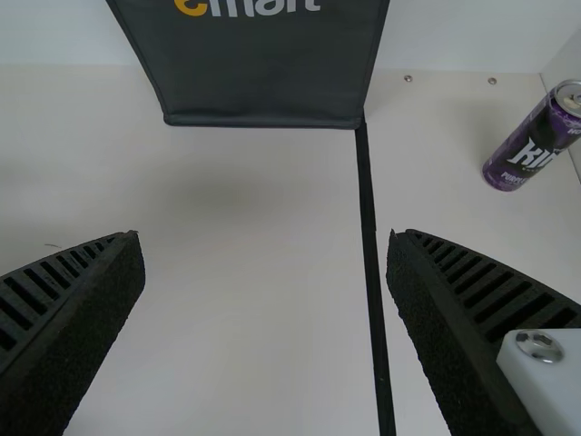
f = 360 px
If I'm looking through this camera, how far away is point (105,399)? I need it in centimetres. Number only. 38.1
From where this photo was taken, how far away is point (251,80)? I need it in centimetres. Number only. 46.6
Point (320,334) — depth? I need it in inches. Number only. 16.3
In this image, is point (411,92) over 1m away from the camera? no
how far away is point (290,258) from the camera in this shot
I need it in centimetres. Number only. 45.3
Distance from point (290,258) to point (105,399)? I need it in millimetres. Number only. 257
